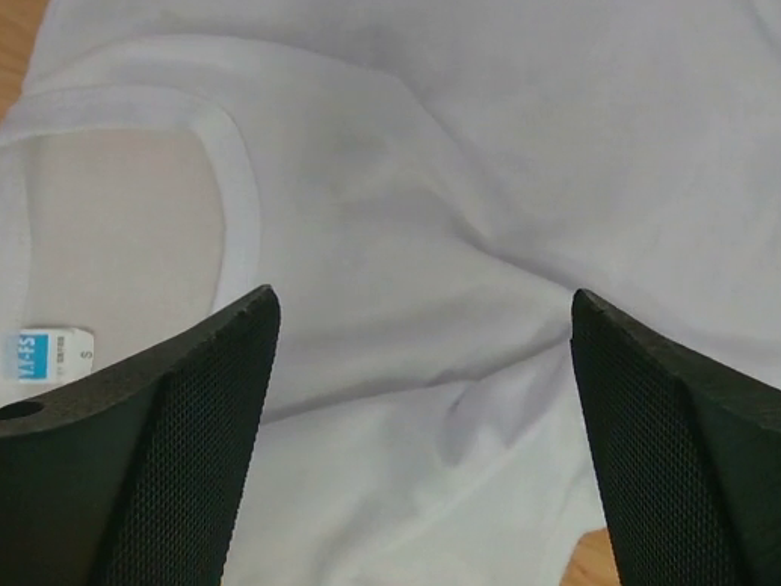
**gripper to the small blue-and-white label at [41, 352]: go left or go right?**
left

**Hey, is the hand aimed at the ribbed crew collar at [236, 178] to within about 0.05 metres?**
nope

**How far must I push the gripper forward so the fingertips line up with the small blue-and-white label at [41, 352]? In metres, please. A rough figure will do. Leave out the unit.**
0.03

